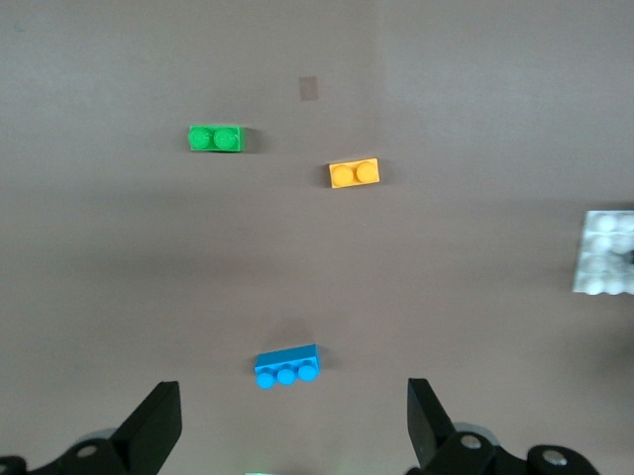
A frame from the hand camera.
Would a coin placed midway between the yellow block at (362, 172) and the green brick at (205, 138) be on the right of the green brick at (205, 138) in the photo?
yes
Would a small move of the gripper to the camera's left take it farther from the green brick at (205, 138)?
no
